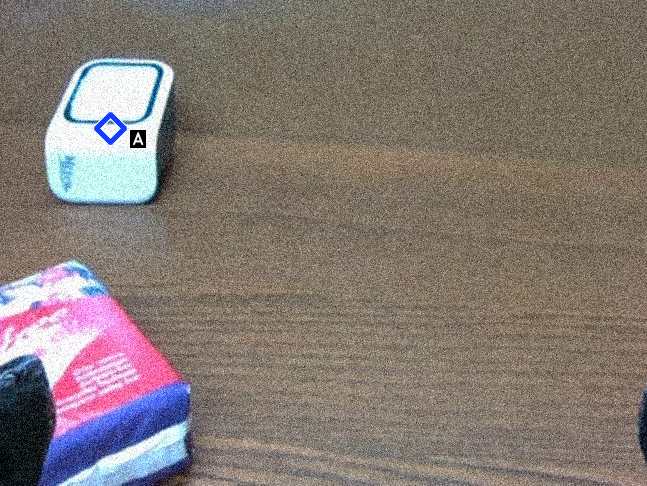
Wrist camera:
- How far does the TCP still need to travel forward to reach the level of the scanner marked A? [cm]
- Around 38.9 cm forward.
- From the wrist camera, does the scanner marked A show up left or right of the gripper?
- left
